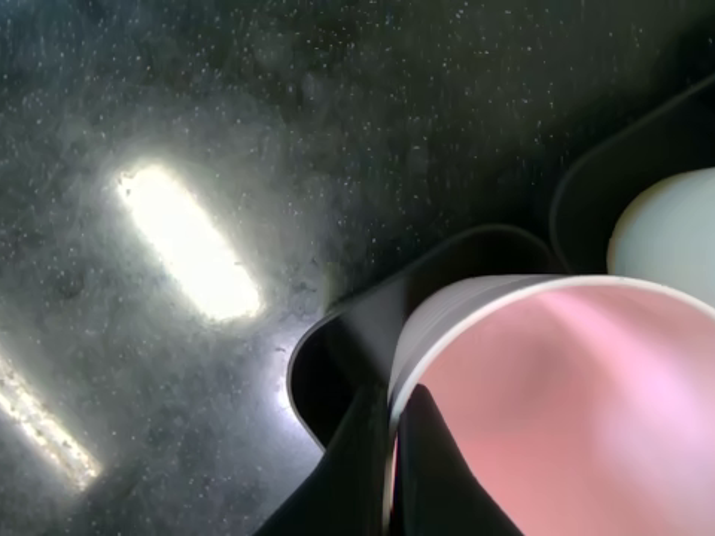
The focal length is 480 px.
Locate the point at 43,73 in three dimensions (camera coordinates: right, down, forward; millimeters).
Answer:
(-110, -68, 171)

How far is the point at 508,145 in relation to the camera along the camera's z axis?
0.178 meters

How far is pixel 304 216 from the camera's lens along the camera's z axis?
0.597ft

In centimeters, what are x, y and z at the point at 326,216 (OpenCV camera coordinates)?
(-1.1, -1.9, 18.2)

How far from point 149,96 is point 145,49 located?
16mm

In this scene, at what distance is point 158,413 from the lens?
196 millimetres

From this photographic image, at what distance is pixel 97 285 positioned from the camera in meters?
0.185

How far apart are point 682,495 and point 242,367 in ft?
0.486

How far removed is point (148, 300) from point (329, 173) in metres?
0.085

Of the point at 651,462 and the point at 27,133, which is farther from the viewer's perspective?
the point at 27,133

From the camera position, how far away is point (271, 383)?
19.4cm

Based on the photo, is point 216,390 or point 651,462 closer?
point 651,462

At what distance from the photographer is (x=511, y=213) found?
0.182 m

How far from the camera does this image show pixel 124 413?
19.5cm

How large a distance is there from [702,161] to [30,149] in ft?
0.808

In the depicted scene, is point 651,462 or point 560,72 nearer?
point 651,462

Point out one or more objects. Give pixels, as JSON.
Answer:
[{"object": "tilted pink cup", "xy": [601, 402]}]

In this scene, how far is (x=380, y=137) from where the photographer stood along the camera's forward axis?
0.582ft
